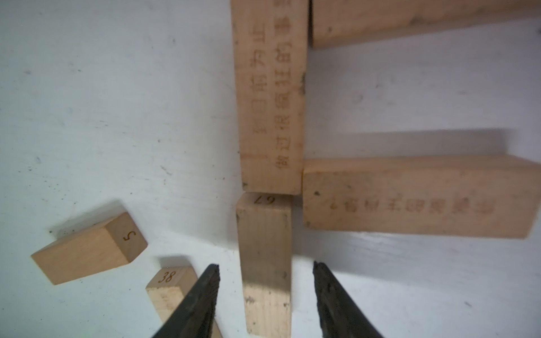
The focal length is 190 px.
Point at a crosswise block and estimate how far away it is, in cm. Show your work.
Position in the image: (106, 245)
Opposite edges: (81, 230), (98, 272)
Apparent size = √((98 − 81)² + (272 − 230)²) = 45 px
Physical size ≈ 2.6 cm
Depth = focal length × physical size / apparent size = 190 × 2.6 / 45 = 11.0 cm
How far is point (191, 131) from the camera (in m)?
0.089
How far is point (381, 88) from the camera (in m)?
0.070
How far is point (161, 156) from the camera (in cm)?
9.6
